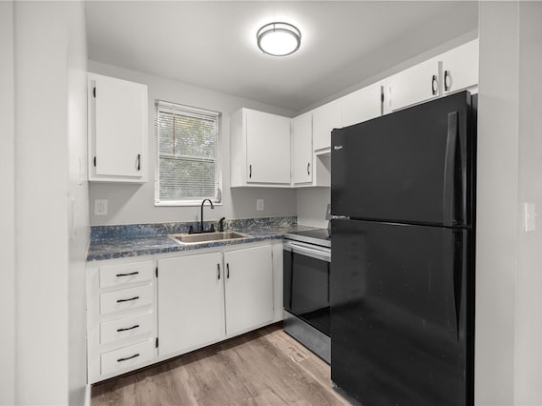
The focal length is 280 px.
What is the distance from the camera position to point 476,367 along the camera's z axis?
1086 mm

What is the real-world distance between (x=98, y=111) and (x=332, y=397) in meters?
2.53

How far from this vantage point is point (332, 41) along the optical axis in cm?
200

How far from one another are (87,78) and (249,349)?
2376 millimetres

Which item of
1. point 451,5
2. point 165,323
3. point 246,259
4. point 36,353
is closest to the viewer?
point 36,353

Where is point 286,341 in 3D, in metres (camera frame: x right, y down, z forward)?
(0.14, 1.22, 2.43)

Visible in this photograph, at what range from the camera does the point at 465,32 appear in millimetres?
1880

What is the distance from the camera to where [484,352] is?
1059 mm

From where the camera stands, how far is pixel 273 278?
8.55ft

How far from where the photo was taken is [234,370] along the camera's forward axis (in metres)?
2.04

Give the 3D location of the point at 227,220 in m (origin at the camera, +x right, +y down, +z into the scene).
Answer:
(-0.47, 0.19, 3.05)

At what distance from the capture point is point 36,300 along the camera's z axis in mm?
572

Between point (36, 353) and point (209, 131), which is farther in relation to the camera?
point (209, 131)

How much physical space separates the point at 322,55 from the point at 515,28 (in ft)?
4.74

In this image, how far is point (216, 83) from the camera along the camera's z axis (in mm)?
2768

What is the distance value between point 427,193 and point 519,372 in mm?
750

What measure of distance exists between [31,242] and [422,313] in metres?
1.41

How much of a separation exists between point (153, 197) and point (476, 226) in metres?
2.49

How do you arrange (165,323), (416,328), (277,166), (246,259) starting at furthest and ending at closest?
(277,166)
(246,259)
(165,323)
(416,328)

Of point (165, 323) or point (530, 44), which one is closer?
point (530, 44)

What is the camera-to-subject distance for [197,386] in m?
1.88

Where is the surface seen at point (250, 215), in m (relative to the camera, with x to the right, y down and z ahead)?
(-0.23, 0.15, 3.22)
